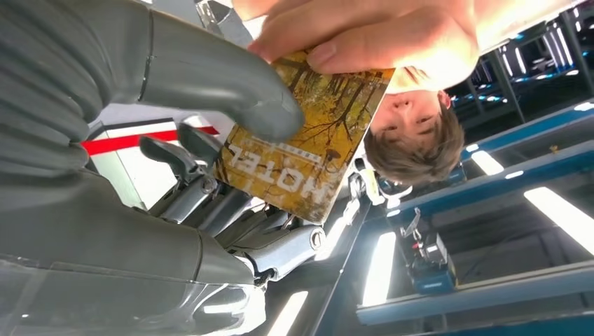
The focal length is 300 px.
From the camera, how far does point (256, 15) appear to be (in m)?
0.520
